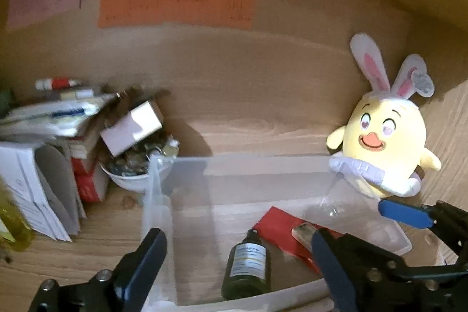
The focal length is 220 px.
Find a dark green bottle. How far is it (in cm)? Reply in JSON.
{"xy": [247, 271], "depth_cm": 16.8}
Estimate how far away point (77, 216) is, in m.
0.213
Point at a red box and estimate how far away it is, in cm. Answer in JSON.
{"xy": [277, 224], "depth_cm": 26.4}
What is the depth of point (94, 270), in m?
0.183
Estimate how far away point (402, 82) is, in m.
0.279
